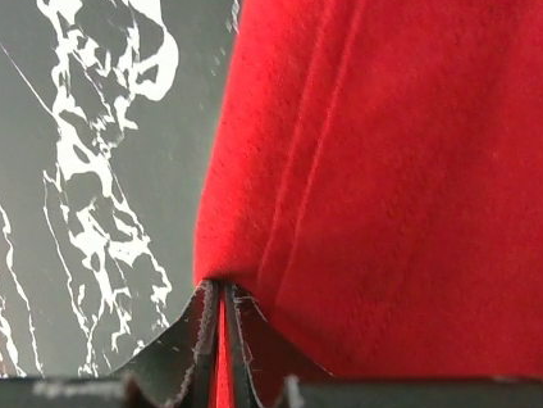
| the surface at x=242, y=350 camera distance | 95mm. |
| depth to the surface at x=292, y=270 | 134mm. |
| the surface at x=324, y=298/the surface at x=425, y=166 farther from lens | The surface at x=324, y=298. |
| sensor-to-surface at x=205, y=199 distance | 142mm. |
| depth to the surface at x=99, y=374 | 78mm. |
| the surface at x=460, y=1 depth from viewpoint | 98mm. |
| the surface at x=460, y=1 / the surface at x=425, y=166 distance | 32mm. |
